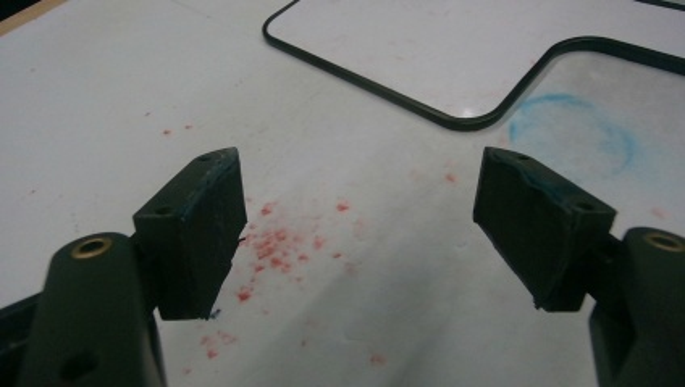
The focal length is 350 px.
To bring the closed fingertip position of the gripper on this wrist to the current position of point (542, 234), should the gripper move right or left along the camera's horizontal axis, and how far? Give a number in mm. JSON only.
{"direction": "right", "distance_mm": 41}

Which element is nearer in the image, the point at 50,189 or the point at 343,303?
the point at 343,303

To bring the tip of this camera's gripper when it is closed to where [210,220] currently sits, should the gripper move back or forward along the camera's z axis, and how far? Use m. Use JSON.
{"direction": "back", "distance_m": 0.025}

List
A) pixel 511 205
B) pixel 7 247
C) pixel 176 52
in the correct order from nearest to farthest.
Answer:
pixel 511 205, pixel 7 247, pixel 176 52

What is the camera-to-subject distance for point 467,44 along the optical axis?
18.2 centimetres

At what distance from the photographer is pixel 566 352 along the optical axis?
10.4 centimetres

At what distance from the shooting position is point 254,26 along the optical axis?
0.23 meters

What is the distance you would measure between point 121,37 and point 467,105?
25.0cm

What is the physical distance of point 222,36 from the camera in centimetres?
23.3

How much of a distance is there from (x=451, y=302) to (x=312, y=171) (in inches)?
3.10

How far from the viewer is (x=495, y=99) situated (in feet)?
0.52

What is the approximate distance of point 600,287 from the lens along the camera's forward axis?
0.235 ft

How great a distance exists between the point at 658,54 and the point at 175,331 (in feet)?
0.76

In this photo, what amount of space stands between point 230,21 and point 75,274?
0.23 m

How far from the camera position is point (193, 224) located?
74 mm

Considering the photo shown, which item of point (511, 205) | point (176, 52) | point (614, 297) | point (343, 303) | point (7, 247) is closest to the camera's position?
point (614, 297)

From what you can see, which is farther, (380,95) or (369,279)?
(380,95)

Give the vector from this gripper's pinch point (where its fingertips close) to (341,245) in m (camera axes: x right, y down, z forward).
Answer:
(-0.005, 0.025, 0.027)

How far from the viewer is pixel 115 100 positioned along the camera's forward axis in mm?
211

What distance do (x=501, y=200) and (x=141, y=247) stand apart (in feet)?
0.29

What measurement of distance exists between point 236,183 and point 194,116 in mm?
113

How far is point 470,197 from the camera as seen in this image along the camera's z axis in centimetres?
13.7

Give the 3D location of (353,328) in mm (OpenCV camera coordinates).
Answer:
(3, 45, 118)

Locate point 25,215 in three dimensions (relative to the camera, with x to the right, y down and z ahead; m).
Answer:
(-0.155, 0.010, 0.170)

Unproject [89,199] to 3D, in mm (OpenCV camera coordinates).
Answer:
(-123, 3, 169)

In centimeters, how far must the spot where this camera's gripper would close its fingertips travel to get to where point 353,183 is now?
4.2

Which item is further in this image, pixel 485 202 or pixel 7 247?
pixel 7 247
